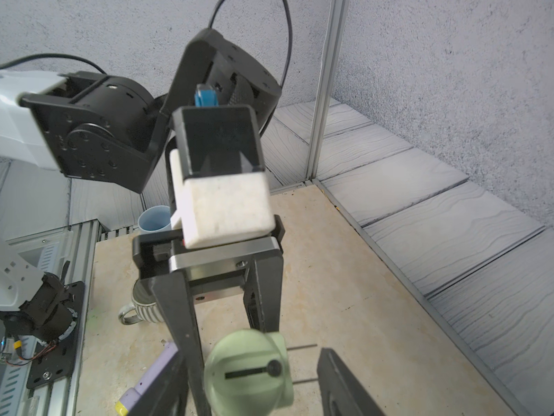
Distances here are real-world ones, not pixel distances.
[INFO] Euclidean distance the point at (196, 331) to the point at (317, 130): 27.8 in.
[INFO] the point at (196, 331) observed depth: 5.0 in.
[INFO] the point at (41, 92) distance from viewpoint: 6.5 in.
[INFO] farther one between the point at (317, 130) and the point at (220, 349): The point at (317, 130).
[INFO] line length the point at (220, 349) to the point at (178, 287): 1.8 in.
